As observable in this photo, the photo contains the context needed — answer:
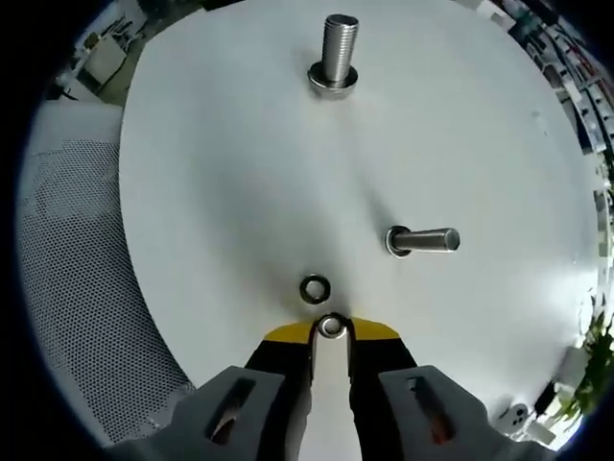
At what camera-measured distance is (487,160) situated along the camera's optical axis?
134 millimetres

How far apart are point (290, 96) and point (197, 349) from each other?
7.97 inches

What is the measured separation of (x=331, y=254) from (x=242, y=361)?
0.328 feet

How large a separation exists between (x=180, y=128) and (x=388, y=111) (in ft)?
0.547

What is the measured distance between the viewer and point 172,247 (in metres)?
0.116

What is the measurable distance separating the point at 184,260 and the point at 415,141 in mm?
187

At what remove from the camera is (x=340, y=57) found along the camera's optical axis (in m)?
0.090

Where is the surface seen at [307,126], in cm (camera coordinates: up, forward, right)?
(7.1, 12.6, -1.0)

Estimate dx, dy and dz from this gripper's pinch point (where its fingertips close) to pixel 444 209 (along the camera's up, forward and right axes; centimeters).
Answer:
(7.0, 0.0, 7.7)

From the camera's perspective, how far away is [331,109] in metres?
0.127

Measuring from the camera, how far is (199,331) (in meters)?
0.113

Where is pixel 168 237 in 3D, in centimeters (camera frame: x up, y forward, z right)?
(-0.5, 11.6, -11.1)

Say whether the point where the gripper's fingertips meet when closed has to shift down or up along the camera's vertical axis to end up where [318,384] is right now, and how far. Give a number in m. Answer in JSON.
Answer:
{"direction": "down", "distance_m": 0.056}

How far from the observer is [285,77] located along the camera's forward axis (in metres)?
0.128

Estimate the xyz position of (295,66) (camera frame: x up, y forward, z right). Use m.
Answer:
(0.138, 0.129, -0.023)

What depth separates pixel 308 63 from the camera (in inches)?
5.11

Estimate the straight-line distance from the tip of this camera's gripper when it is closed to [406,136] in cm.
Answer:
13.4

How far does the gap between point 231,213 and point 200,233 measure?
0.026m

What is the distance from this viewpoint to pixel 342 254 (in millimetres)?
122

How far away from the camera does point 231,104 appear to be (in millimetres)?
124

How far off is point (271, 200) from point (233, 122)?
0.227 feet

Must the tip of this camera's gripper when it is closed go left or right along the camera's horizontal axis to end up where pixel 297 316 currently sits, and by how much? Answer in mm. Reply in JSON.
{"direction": "left", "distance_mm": 26}
